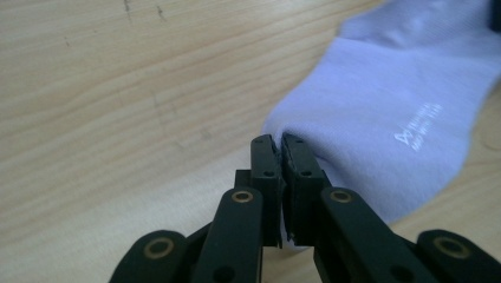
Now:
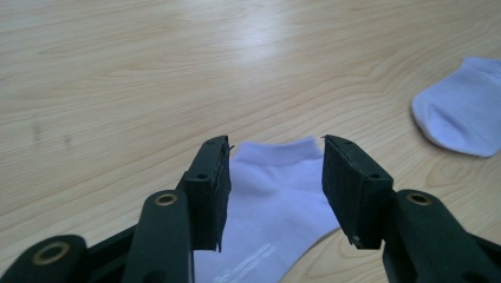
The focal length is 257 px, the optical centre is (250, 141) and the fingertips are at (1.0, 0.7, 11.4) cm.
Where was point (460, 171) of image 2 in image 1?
out of view
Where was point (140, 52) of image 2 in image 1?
out of view
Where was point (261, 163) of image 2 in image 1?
[373, 33]
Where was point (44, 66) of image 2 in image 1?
out of view
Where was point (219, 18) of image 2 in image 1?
out of view
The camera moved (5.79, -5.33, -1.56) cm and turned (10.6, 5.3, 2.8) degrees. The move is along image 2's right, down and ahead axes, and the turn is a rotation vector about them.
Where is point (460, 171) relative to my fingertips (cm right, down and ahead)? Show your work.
Same point in image 1: out of view, so can't triangulate
Estimated depth: about 21.7 cm
Right of the camera: about 17.9 cm
Down from the camera: about 2.6 cm
Offset = (right, down, depth) - fingertips = (17.9, 2.6, 21.7) - (1.0, 0.7, 11.4) = (16.9, 1.9, 10.3) cm
Would the fingertips close on that exact spot? no
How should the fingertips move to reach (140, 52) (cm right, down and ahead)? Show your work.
Same point in image 1: out of view, so can't triangulate
Estimated depth: about 26.3 cm
Right of the camera: about -11.4 cm
Down from the camera: about -9.2 cm
Offset = (right, down, depth) - fingertips = (-11.4, -9.2, 26.3) - (1.0, 0.7, 11.4) = (-12.4, -9.9, 14.9) cm
Would the fingertips close on that exact spot? no
